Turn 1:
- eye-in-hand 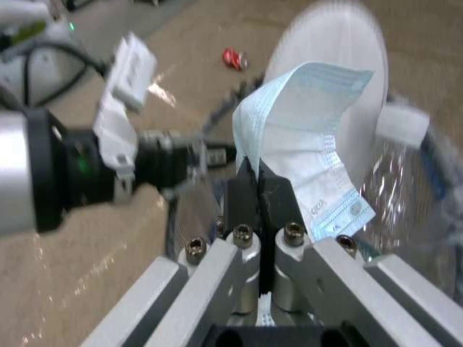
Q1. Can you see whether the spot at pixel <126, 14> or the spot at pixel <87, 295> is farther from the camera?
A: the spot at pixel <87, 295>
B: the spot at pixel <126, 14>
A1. B: the spot at pixel <126, 14>

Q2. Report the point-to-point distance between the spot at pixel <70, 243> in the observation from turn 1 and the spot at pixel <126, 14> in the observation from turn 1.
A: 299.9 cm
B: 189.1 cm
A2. B: 189.1 cm

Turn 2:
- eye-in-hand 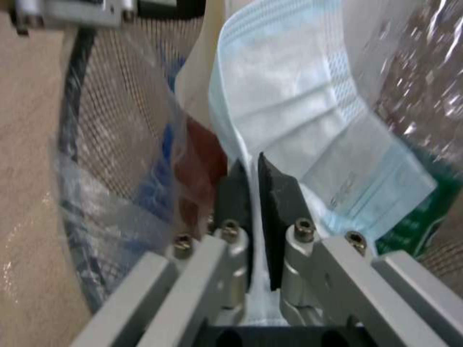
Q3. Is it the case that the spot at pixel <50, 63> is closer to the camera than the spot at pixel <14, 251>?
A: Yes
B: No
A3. B: No

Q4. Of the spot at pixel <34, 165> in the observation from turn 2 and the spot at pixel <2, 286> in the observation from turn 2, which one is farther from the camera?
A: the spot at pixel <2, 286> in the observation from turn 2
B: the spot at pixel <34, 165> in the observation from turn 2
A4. B: the spot at pixel <34, 165> in the observation from turn 2

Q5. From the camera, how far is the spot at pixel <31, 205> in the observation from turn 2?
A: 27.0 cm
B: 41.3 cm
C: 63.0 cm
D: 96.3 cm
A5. C: 63.0 cm

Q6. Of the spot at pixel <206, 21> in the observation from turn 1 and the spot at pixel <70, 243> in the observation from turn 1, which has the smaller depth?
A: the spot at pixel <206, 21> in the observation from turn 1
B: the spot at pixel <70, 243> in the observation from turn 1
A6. B: the spot at pixel <70, 243> in the observation from turn 1

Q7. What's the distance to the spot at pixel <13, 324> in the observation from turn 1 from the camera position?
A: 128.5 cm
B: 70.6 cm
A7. B: 70.6 cm

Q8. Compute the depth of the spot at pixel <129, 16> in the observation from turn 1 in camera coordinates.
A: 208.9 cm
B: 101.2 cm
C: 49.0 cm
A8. A: 208.9 cm

